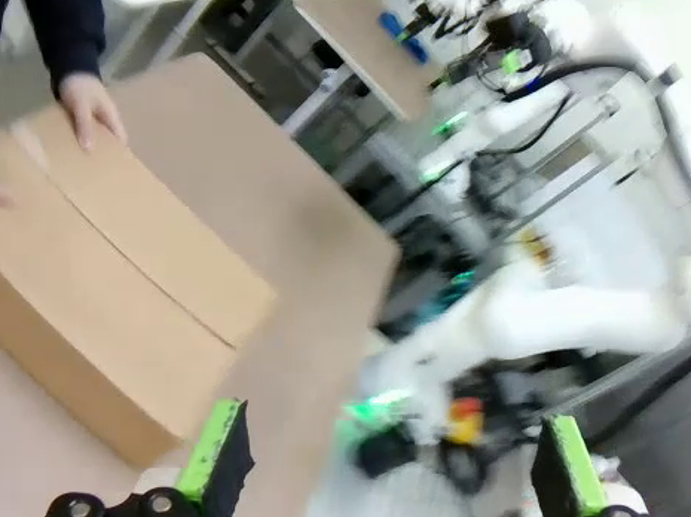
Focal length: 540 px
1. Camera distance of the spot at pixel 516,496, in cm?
108.9 cm
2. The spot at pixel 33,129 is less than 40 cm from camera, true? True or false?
false
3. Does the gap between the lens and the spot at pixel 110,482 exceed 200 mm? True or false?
true
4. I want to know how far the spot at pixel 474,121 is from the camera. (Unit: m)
1.784 m
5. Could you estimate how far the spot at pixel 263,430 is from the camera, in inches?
25.4 in
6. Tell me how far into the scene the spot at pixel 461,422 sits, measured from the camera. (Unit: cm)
105.5 cm
